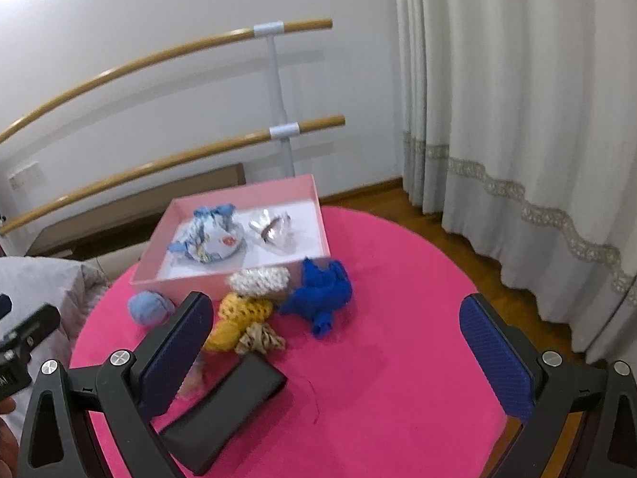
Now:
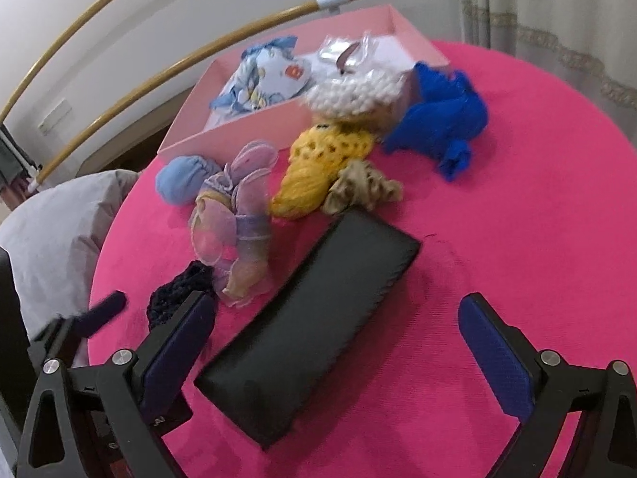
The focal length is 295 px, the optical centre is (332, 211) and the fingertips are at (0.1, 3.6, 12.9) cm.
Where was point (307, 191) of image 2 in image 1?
[226, 340]
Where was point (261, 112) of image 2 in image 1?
[203, 273]
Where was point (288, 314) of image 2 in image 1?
[210, 407]
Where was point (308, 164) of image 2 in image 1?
[228, 323]
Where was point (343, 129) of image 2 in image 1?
[252, 300]
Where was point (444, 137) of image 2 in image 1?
[314, 311]
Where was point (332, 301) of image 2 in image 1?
[234, 403]
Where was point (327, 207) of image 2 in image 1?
[238, 349]
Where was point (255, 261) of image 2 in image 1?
[195, 375]
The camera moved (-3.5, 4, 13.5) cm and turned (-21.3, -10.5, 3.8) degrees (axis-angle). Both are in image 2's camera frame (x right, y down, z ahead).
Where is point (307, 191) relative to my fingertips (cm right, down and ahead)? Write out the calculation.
In image 1: (226, 340)
Lens distortion: too large to triangulate
Depth by eye ≈ 18.2 cm
Right of the camera = (x − centre x) × depth / focal length = (307 − 332) × 18.2 / 295 = -1.5 cm
Down from the camera = (y − centre y) × depth / focal length = (191 − 211) × 18.2 / 295 = -1.2 cm
Offset = (right, down, depth) − fingertips = (-1.5, -1.2, 18.2) − (0.1, 3.6, 12.9) = (-1.6, -4.8, 5.3) cm
Between the fingers? no
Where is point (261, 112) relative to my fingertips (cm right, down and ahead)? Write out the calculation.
In image 1: (203, 273)
Lens distortion: too large to triangulate
Depth by eye ≈ 23.3 cm
Right of the camera ≈ -6.0 cm
Down from the camera ≈ -8.3 cm
Offset = (right, down, depth) − fingertips = (-6.0, -8.3, 23.3) − (0.1, 3.6, 12.9) = (-6.1, -11.9, 10.4) cm
Between the fingers? no
